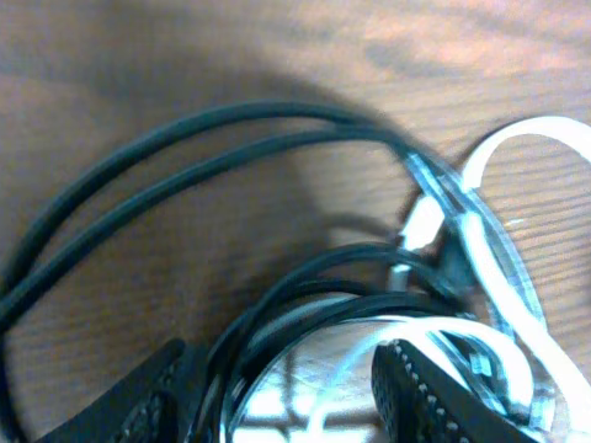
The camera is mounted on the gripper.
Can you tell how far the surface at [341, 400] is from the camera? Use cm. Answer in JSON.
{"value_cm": 12.2}
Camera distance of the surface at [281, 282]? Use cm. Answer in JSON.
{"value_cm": 11.5}
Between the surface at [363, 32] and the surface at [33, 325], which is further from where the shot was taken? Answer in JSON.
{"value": "surface at [363, 32]"}
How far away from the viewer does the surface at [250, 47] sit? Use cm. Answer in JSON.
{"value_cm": 11.6}
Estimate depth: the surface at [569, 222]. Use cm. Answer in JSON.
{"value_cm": 15.0}
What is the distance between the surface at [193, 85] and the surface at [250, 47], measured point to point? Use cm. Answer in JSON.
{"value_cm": 2.0}
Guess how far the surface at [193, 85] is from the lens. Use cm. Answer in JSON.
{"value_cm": 11.1}
